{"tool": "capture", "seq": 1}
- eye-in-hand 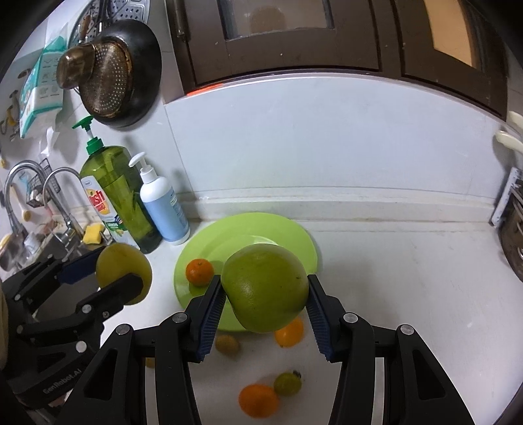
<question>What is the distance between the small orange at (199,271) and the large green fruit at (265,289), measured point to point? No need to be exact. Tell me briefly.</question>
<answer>Best guess: 20 cm.</answer>
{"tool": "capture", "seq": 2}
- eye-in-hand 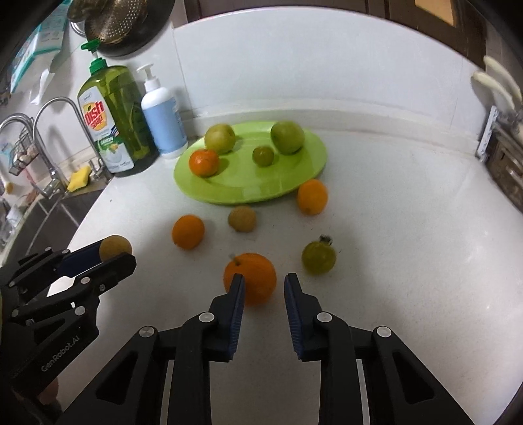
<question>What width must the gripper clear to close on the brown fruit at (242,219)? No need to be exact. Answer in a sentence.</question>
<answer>I'd estimate 3 cm.</answer>
